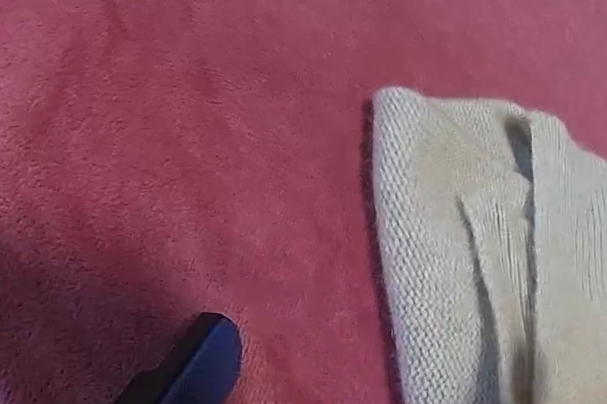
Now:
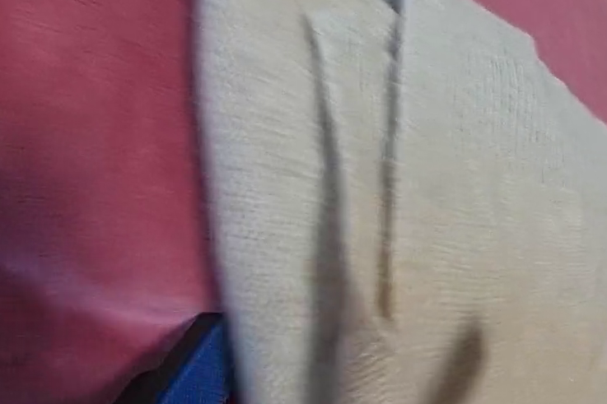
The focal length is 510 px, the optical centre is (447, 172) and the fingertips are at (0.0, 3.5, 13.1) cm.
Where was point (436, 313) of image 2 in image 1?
out of view
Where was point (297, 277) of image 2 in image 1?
out of view
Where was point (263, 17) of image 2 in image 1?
[427, 207]
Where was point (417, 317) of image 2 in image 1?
out of view
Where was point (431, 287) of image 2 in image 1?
out of view
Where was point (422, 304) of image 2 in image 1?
out of view
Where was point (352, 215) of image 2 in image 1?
[504, 361]
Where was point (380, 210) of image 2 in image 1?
[525, 354]
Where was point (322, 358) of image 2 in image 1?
out of view
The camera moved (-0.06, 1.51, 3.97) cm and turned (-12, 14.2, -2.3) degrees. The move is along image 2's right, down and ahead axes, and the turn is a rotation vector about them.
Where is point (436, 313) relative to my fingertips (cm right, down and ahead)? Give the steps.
Match in image 1: out of view, so can't triangulate
Depth ≈ 14.8 cm
Right of the camera = (x - centre x) * depth / focal length = (436 - 447) * 14.8 / 510 = -0.3 cm
Down from the camera = (y - centre y) * depth / focal length = (313 - 172) * 14.8 / 510 = 4.1 cm
Offset = (right, down, depth) - fingertips = (-0.3, 4.1, 14.8) - (0.0, 3.5, 13.1) = (-0.3, 0.6, 1.7) cm
Between the fingers? maybe
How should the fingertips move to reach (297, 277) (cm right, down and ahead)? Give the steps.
Match in image 1: out of view, so can't triangulate
Depth ≈ 11.5 cm
Right of the camera ≈ -3.5 cm
Down from the camera ≈ 2.5 cm
Offset = (right, down, depth) - fingertips = (-3.5, 2.5, 11.5) - (0.0, 3.5, 13.1) = (-3.5, -1.0, -1.6) cm
Between the fingers? maybe
